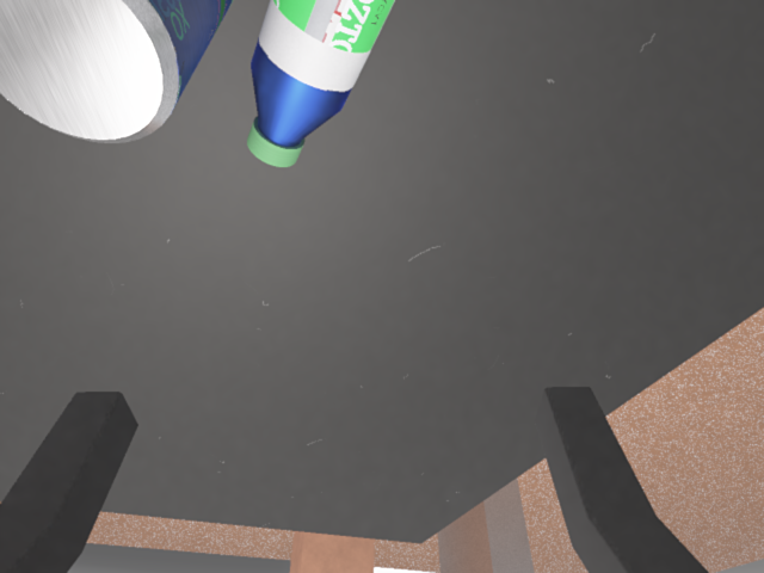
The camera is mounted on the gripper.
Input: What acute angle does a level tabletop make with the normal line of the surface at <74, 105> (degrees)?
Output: 90 degrees.
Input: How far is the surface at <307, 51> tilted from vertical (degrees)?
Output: 82 degrees.
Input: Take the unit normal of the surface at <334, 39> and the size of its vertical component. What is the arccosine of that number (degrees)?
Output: 13 degrees.
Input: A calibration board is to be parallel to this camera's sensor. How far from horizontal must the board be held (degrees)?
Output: 48 degrees.
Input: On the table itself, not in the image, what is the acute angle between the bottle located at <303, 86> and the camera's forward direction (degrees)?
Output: 27 degrees.
